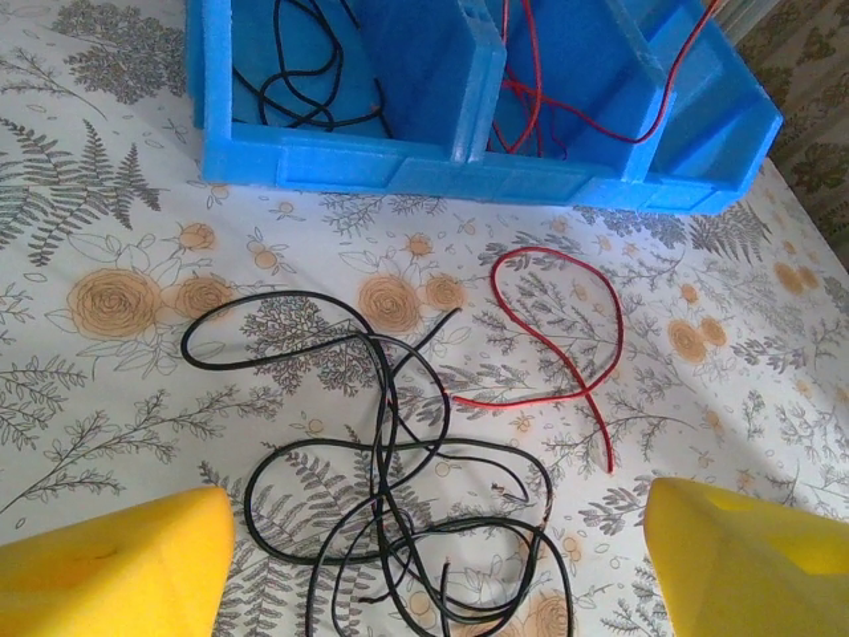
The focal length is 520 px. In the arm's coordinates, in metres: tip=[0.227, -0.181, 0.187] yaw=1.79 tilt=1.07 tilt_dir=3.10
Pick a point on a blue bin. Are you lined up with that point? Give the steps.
Blue bin: pixel (434, 53)
Spot straight below the gripper: (275, 589)
Offset right in the picture ≈ 0.040 m
Offset up in the picture ≈ 0.299 m
Picture right, in the arm's axes = (cos(yaw), sin(yaw)) = (cos(1.79), sin(1.79)) = (-0.217, 0.976)
Picture up, in the arm's axes = (-sin(yaw), cos(yaw)) = (-0.976, -0.217)
Move = offset right × picture right + offset up × picture up = 0.040 × (-0.217, 0.976) + 0.299 × (-0.976, -0.217) = (-0.301, -0.026) m
Goal = tip + move = (0.227, -0.181) + (-0.301, -0.026) = (-0.074, -0.207) m
Length of the move = √((-0.301)² + (-0.026)²) = 0.302 m
Lined up (within 0.02 m)? 0.302 ≥ 0.02, so no
